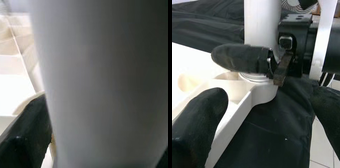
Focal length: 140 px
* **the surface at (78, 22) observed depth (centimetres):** 3.8
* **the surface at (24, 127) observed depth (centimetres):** 5.8
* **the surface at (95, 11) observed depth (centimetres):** 3.5
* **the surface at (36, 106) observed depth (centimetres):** 6.3
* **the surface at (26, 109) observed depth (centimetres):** 6.3
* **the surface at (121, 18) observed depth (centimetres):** 3.3
